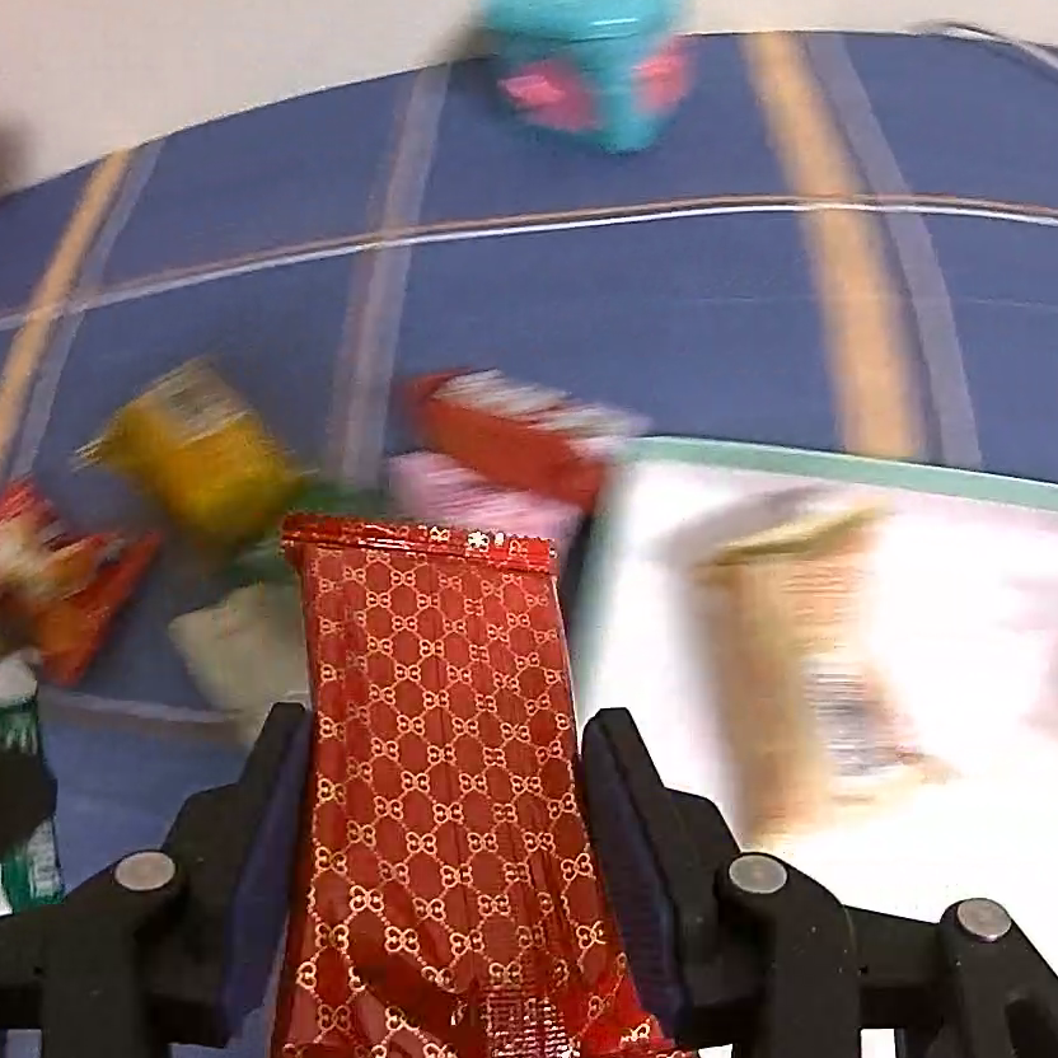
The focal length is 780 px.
Which side of the red patterned snack packet @ [452, 986], left or right, should a spoon go if it must sit between the red patterned snack packet @ [452, 986] and the yellow packet @ [190, 440] in the picture? left
Scanning the image left to right, which of the yellow packet @ [190, 440] or the red patterned snack packet @ [452, 986] would the arm reach last? the red patterned snack packet
